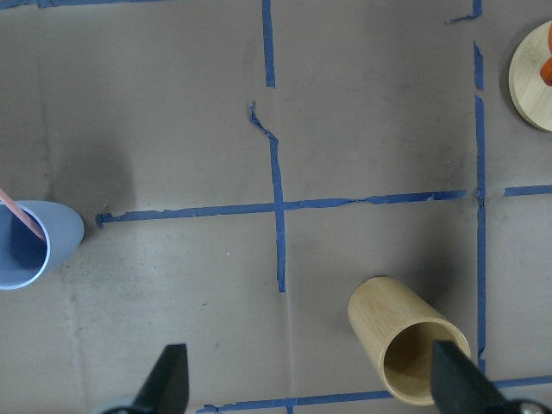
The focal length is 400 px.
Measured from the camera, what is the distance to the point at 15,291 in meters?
0.46

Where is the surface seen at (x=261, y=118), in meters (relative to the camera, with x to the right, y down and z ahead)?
(-0.022, -0.096, 0.447)

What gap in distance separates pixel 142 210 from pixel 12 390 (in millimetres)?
269

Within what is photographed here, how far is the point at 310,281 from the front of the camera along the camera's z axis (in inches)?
18.41

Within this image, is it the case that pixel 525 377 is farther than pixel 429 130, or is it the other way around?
pixel 525 377

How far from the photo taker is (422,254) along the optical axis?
46.9cm

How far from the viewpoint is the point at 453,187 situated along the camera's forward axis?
463mm

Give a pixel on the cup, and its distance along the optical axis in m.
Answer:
[29,246], 0.425 m

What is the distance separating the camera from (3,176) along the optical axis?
44.3 cm

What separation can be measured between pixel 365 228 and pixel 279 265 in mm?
109

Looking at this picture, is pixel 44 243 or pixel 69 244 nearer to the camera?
pixel 69 244

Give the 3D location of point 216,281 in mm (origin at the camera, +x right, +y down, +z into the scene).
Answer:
(-76, 90, 463)

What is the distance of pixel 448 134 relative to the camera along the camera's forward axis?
1.497 ft

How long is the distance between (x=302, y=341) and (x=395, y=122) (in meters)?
0.28

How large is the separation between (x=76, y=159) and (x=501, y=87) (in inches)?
19.17

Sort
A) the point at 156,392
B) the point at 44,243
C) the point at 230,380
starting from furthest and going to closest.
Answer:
1. the point at 230,380
2. the point at 44,243
3. the point at 156,392

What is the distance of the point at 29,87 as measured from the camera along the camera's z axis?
17.09 inches

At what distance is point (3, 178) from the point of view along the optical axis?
0.44 metres
